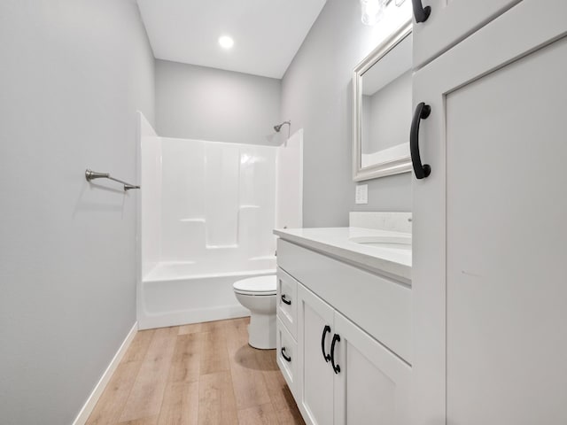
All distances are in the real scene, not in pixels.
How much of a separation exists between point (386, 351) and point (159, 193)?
8.88ft

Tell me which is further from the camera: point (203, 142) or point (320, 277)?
point (203, 142)

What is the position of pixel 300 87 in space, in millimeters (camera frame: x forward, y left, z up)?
(2467, -165, 1200)

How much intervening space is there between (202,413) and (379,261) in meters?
1.21

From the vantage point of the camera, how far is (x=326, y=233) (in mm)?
1218

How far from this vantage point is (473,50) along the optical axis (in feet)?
1.23

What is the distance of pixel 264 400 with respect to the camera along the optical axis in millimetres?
1296

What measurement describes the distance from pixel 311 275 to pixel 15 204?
966 millimetres

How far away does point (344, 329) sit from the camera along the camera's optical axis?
745mm

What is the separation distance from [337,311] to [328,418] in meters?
0.38

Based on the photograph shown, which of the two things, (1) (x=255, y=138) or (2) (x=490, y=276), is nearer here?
(2) (x=490, y=276)

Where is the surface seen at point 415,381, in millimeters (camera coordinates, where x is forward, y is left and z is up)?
(488, -249, -320)

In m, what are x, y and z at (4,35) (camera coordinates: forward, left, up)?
(0.74, 0.80, 0.51)

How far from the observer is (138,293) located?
209 cm

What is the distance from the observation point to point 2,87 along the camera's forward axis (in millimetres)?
731

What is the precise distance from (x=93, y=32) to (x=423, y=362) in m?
1.88

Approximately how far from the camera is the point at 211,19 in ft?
7.05

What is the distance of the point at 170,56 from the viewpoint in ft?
8.80

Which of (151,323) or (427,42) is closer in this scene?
(427,42)

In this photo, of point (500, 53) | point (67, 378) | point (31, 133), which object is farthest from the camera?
point (67, 378)

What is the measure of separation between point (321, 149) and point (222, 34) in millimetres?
1430

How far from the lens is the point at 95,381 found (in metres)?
1.30

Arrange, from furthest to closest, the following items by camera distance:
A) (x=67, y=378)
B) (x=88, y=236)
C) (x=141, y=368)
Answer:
1. (x=141, y=368)
2. (x=88, y=236)
3. (x=67, y=378)
